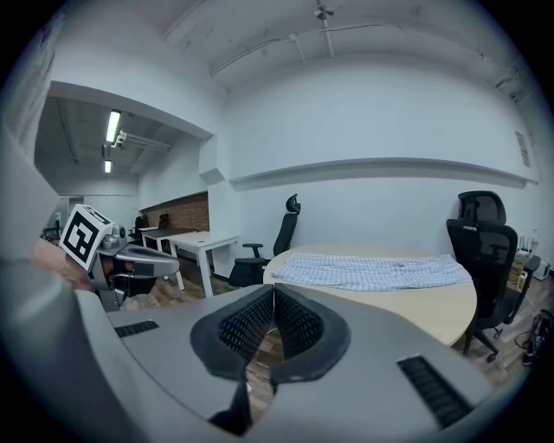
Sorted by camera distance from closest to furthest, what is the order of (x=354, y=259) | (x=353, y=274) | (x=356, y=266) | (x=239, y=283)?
1. (x=353, y=274)
2. (x=356, y=266)
3. (x=354, y=259)
4. (x=239, y=283)

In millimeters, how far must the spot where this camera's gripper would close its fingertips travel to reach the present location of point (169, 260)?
177

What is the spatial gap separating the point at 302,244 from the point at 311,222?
10.50 inches

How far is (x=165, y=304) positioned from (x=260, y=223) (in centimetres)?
157.1

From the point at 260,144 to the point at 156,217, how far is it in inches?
159.26

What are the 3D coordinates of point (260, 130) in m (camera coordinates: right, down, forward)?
(-0.154, -1.113, 1.455)

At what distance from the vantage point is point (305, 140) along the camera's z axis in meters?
1.250

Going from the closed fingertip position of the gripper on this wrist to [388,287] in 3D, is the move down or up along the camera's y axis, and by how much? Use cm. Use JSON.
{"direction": "down", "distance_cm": 18.0}

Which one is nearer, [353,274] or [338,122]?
[353,274]

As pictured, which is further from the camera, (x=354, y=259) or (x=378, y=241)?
(x=378, y=241)

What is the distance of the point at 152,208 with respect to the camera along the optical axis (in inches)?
135.26

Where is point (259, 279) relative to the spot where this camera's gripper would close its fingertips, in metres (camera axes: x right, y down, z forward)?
(-0.109, 0.439, 0.914)

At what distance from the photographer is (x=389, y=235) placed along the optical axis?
1.063 m

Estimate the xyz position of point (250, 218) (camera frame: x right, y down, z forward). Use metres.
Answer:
(-0.305, -0.011, 1.745)

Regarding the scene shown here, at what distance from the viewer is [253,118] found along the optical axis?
1.493 metres

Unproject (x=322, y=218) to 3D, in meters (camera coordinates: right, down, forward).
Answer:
(0.524, -0.008, 1.353)

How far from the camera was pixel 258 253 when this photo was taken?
1.537m

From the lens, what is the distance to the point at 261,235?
1.682m

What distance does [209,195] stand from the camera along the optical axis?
1.849m

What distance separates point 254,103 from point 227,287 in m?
2.609

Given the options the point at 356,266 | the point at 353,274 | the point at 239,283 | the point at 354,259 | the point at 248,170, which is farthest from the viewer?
the point at 248,170

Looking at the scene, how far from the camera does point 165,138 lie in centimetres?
251.8

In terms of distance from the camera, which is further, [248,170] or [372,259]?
[248,170]

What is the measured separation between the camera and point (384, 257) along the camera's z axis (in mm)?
577

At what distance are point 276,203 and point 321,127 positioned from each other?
0.989 metres

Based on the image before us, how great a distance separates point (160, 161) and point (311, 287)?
14.981ft

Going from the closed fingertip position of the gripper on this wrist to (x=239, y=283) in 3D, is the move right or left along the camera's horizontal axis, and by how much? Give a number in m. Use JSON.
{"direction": "left", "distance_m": 0.288}
